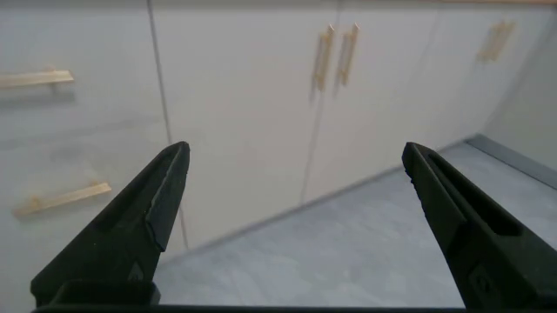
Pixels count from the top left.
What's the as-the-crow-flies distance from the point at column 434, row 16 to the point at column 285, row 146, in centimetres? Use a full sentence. A string stretched from the point at column 434, row 16 to the point at column 285, row 146 would measure 57.5 centimetres.
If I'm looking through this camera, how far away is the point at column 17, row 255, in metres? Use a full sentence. From where the picture was taken, the point at column 17, row 255 is about 0.563 metres away.
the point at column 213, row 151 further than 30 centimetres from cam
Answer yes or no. Yes
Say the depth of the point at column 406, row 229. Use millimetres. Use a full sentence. The estimated depth of the point at column 406, row 229 from the camera is 1119 millimetres.
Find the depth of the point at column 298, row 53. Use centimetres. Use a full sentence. The range from the camera to the point at column 298, row 53 is 64.0 centimetres.
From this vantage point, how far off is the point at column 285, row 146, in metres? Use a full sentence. From where the picture was taken, the point at column 285, row 146 is about 0.827 metres away.
